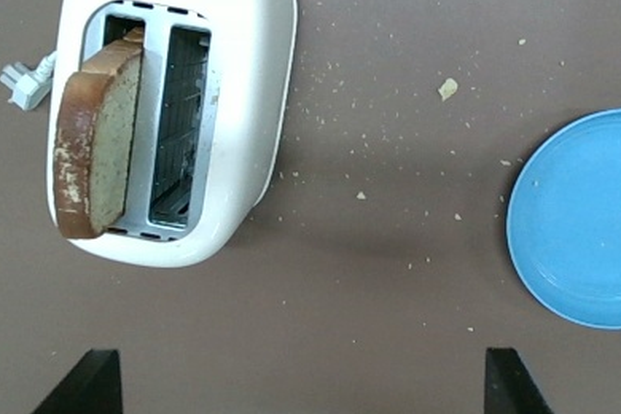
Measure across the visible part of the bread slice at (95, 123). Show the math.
Real size ≈ 10.8 cm
Edge pixels: (81, 237), (105, 47)
Apparent size = √((105 − 81)² + (237 − 47)²) = 192 px
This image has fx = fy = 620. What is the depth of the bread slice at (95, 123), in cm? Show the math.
Distance from the camera = focal length × real size ÷ apparent size = 620 × 10.8 ÷ 192 = 34.9 cm
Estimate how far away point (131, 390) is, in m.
0.594
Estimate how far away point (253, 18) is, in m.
0.379
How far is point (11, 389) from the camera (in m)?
0.597
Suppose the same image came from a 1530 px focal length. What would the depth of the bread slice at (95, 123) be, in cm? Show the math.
Distance from the camera = focal length × real size ÷ apparent size = 1530 × 10.8 ÷ 192 = 86.1 cm
